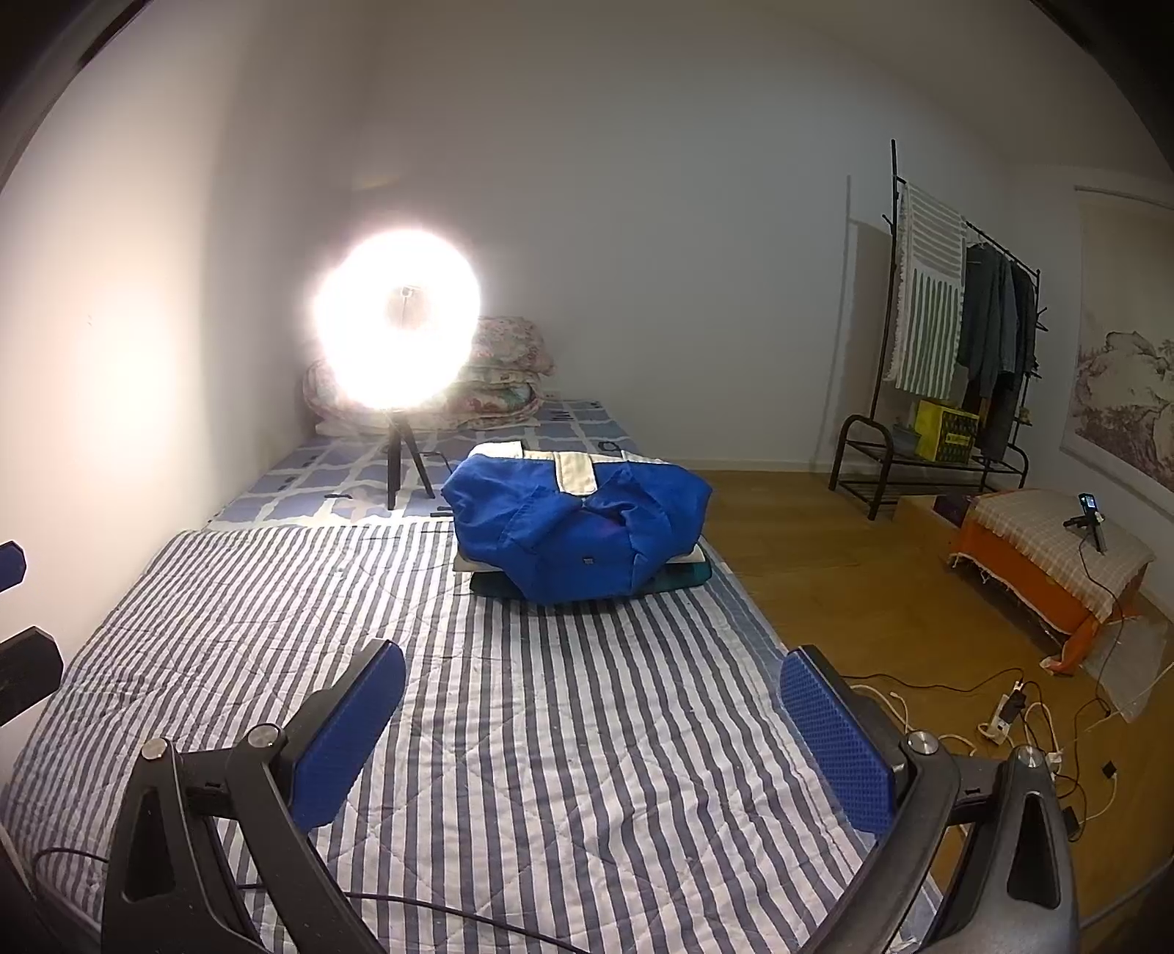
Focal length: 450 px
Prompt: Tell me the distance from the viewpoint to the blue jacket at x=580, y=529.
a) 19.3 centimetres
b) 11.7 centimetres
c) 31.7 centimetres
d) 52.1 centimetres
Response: d

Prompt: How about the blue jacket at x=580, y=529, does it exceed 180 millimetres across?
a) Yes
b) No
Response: a

